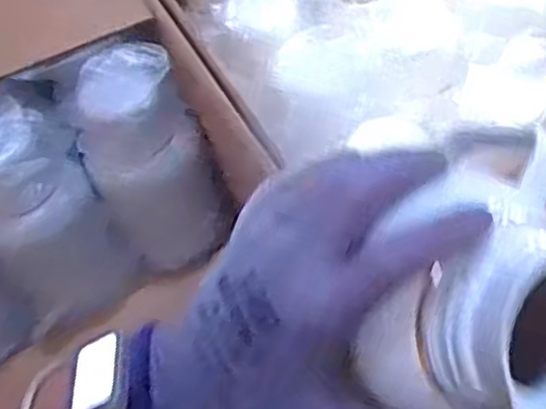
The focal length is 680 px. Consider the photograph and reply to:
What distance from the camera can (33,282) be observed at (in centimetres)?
81.6

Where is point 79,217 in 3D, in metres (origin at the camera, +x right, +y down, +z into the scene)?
(-0.205, 0.015, 0.751)

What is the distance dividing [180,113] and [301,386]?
19.36 inches

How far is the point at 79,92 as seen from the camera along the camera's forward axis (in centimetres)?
70.4

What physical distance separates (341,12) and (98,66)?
10.19 inches

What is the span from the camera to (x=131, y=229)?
2.683 feet

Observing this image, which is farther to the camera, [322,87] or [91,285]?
[91,285]

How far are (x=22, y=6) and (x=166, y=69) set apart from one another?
17.21 inches

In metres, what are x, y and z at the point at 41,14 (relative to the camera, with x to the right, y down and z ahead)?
(-0.337, -0.279, 1.052)

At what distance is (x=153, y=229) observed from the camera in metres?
0.833

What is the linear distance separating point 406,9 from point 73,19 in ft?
1.885

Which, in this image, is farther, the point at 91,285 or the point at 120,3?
the point at 120,3

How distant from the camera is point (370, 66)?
66.7 cm

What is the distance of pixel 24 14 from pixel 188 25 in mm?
427

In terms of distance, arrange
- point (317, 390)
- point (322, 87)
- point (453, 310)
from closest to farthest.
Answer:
point (453, 310)
point (317, 390)
point (322, 87)

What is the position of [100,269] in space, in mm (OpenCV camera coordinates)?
(-207, 79, 849)

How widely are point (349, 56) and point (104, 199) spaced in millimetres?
302

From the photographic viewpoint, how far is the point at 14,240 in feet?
2.390

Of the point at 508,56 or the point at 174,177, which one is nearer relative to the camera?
the point at 508,56

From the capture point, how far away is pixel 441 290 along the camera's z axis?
10.47 inches

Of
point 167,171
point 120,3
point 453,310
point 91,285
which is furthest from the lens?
point 120,3

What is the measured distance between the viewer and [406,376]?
0.944ft

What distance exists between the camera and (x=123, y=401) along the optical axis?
0.300 meters
